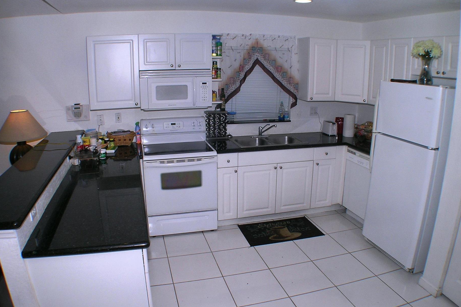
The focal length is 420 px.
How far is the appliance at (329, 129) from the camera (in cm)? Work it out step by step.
Edge pixels: (329, 121), (329, 135)
Real span ≈ 18.4 cm
Span in the image = 135 − 121 = 14 px
Distance from the camera = focal length × real span / span in the image = 420 × 18.4 / 14 = 552.0 cm
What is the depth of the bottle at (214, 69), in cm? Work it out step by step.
Edge pixels: (215, 60), (214, 79)
Real span ≈ 19.8 cm
Span in the image = √((215 − 214)² + (79 − 60)²) = 19 px
Distance from the camera = focal length × real span / span in the image = 420 × 19.8 / 19 = 437.7 cm
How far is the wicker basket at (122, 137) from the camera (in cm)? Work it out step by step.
Edge pixels: (107, 135), (135, 134)
Real span ≈ 30.8 cm
Span in the image = √((135 − 107)² + (135 − 134)²) = 28 px
Distance from the camera = focal length × real span / span in the image = 420 × 30.8 / 28 = 462.0 cm
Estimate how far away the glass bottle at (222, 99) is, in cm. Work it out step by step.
Edge pixels: (222, 87), (222, 111)
Real span ≈ 27.1 cm
Span in the image = 111 − 87 = 24 px
Distance from the camera = focal length × real span / span in the image = 420 × 27.1 / 24 = 474.2 cm
